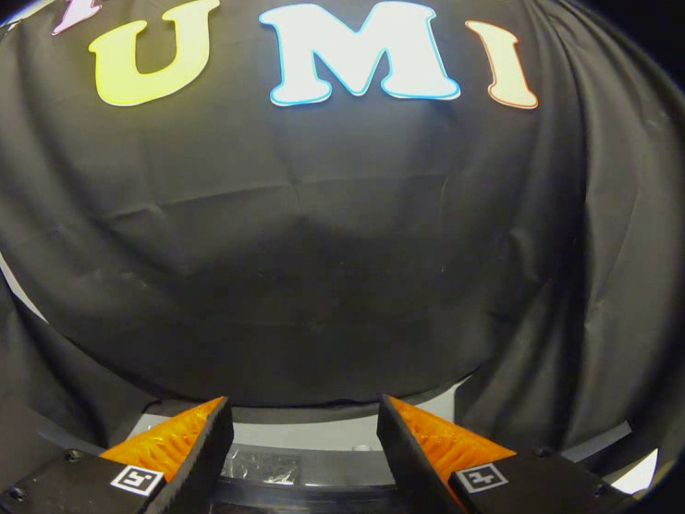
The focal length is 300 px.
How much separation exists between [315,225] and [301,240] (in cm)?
4.9

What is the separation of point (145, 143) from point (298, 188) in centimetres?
34.8

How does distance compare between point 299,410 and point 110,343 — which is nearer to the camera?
point 110,343

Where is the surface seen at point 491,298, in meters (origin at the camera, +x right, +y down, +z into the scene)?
(0.458, 0.133, 0.821)

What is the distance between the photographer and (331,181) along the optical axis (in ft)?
1.85

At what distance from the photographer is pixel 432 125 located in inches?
20.76

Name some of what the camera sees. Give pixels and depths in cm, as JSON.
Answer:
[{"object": "washing machine", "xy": [302, 461], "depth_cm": 22.8}]

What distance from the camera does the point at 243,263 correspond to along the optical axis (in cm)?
62.5

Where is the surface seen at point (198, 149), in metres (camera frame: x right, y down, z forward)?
(-0.277, -0.253, 0.505)

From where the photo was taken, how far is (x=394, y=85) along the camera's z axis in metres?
0.48

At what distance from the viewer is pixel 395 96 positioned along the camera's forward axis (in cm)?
49.2

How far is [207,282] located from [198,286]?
0.098ft

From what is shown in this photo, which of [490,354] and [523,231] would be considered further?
[490,354]

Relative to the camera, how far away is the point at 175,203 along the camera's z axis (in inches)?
21.42

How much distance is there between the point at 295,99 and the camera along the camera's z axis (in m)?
0.48

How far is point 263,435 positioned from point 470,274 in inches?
37.44

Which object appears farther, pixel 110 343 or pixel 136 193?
pixel 110 343

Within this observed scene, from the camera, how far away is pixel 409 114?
0.51 meters
